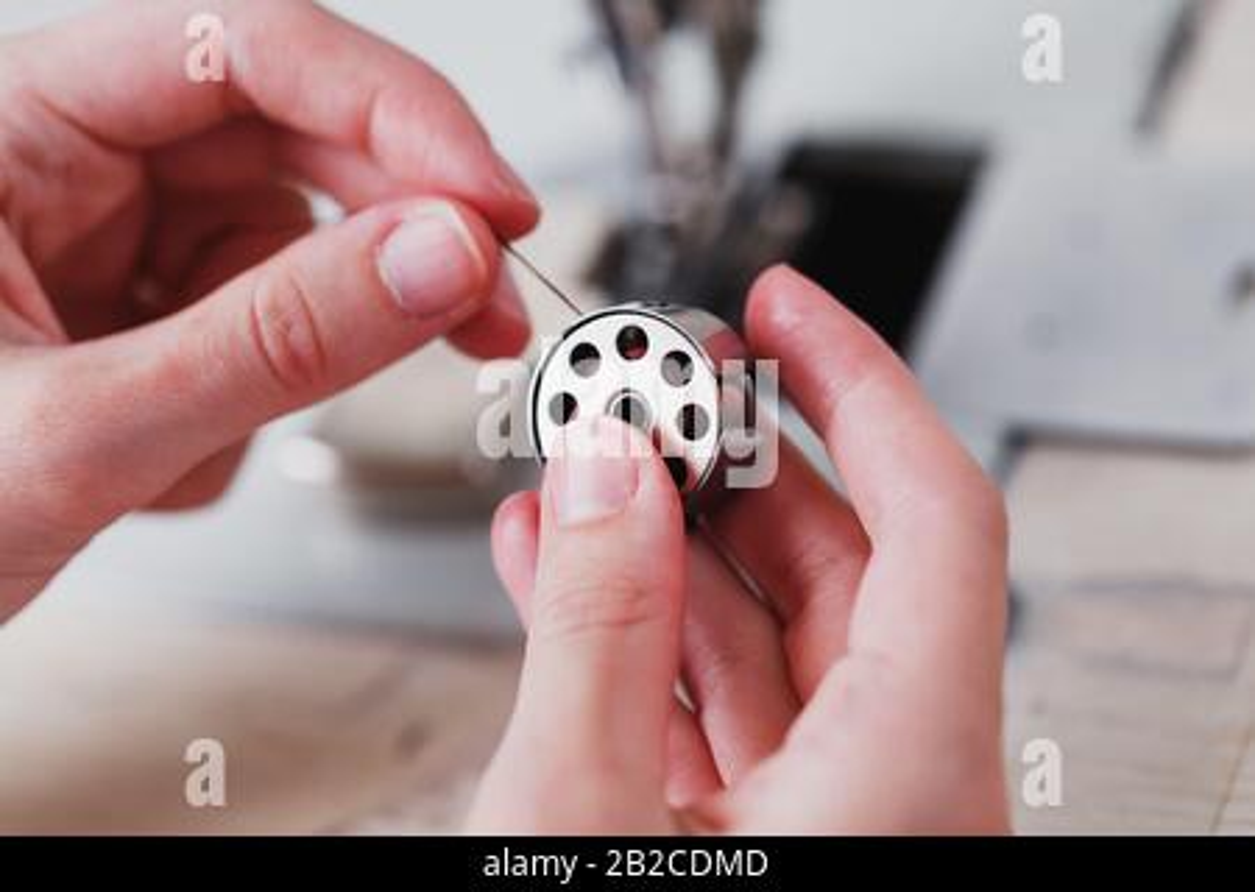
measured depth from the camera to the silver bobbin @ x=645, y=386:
313 mm.
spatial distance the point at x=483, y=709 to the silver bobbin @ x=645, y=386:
86 mm.
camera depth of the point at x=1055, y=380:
421 mm.
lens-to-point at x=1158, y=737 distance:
347 mm.
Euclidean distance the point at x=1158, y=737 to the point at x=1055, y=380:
89 mm.
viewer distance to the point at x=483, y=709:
382 mm.
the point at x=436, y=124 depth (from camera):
370 mm.
